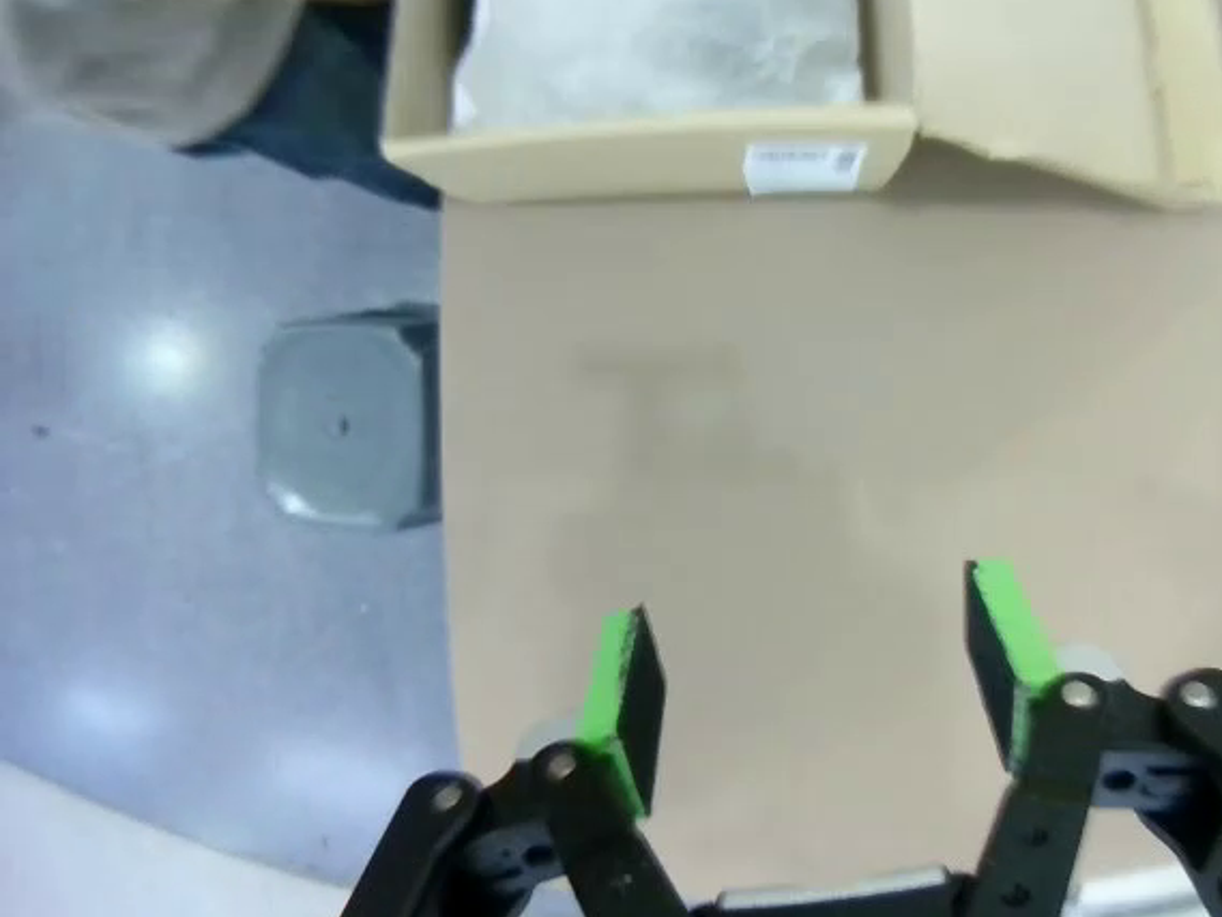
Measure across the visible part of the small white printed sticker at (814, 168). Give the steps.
True size ≈ 5.2 cm
Opposite edges: (744, 168), (862, 168)
Size in pixels = 862 - 744 = 118 px
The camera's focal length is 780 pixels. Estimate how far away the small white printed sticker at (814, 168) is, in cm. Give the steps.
Distance = focal length · true size / size in pixels = 780 · 5.2 / 118 = 34.4 cm
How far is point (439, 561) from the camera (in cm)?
137.2
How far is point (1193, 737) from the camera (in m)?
0.081
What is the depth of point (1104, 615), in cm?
40.1
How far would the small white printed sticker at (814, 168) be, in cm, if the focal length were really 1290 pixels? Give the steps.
Distance = focal length · true size / size in pixels = 1290 · 5.2 / 118 = 56.8 cm
